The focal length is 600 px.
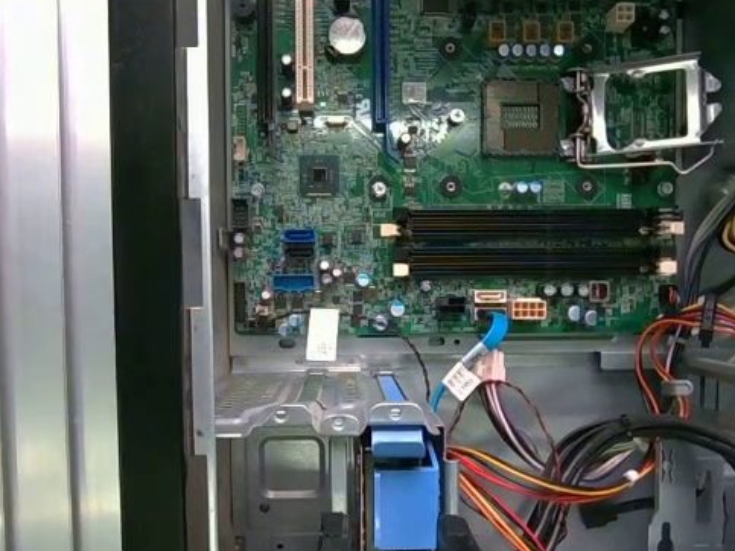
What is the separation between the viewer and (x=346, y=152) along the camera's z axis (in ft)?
1.08

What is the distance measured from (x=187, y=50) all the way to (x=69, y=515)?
11.35 inches

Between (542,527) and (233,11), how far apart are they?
30.7 cm

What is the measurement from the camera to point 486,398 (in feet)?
1.07

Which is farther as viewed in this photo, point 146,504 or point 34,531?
point 34,531

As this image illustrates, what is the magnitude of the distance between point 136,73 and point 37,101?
215 millimetres

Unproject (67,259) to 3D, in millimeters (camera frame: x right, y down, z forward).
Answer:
(-173, -9, 343)

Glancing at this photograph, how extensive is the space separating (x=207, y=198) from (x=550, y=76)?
9.06 inches

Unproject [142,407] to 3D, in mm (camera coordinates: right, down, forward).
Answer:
(-65, 38, 170)

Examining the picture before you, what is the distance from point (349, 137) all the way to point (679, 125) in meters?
0.18

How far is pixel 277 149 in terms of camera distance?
32.8 centimetres

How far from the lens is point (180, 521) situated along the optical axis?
0.17 metres

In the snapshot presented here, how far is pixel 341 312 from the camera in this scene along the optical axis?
329mm

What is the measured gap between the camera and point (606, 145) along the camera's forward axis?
327mm

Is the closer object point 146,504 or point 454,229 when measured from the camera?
point 146,504

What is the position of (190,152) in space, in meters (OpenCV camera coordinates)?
(-0.052, -0.036, 0.179)

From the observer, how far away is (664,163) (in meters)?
0.32

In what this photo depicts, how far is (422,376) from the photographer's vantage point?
1.112 feet

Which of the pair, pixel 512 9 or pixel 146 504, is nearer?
pixel 146 504

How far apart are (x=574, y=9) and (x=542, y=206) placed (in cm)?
10.7

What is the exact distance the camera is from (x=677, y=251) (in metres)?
0.34
